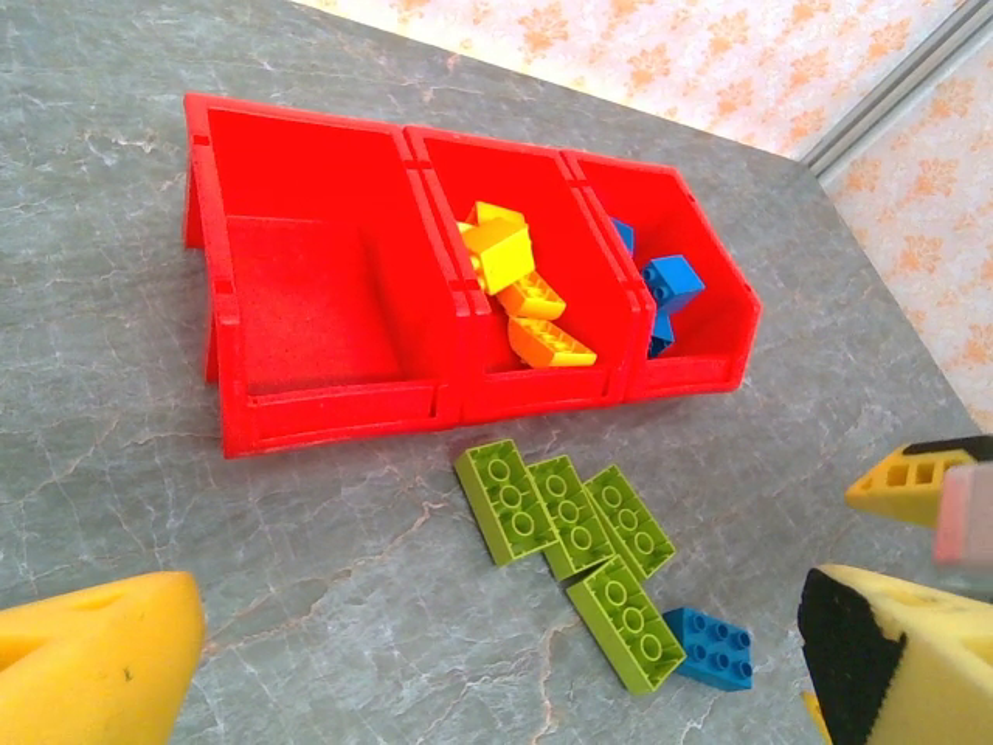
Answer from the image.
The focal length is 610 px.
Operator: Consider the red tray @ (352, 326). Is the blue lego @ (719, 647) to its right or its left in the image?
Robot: right
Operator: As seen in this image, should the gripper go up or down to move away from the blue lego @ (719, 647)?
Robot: up
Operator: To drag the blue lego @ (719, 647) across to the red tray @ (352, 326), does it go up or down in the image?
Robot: up
